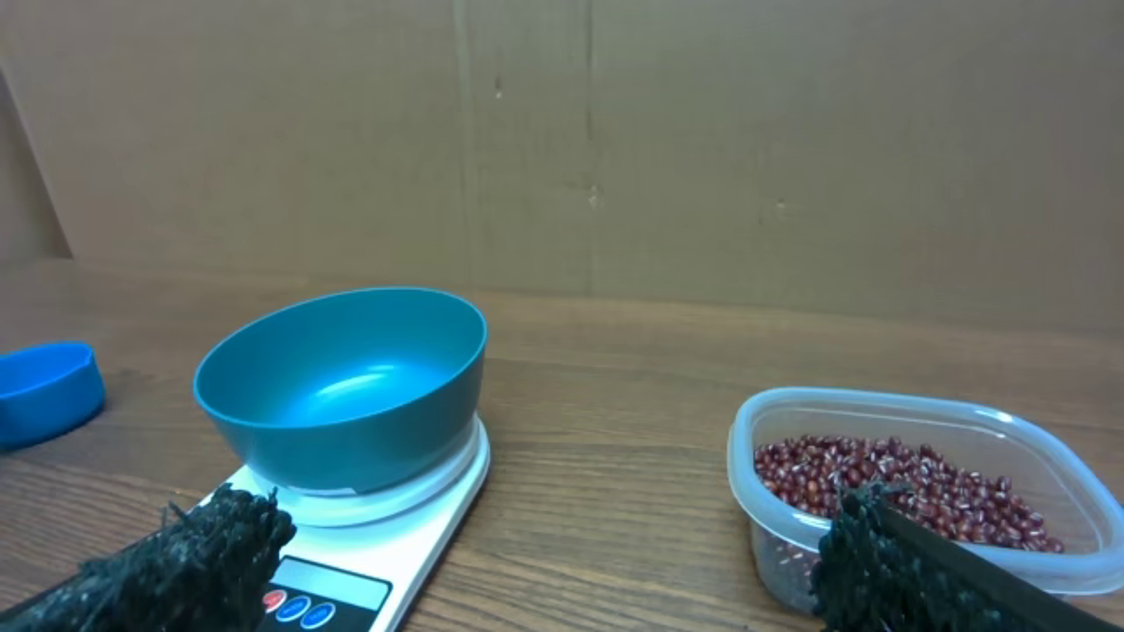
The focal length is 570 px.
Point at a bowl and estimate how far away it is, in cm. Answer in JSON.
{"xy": [338, 387], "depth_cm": 40.6}
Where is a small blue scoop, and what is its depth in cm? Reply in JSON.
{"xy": [53, 388], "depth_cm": 43.1}
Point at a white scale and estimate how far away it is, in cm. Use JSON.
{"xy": [360, 555], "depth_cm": 29.8}
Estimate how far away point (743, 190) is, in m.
0.566
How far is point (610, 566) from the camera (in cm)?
31.2
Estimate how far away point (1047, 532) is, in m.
0.269
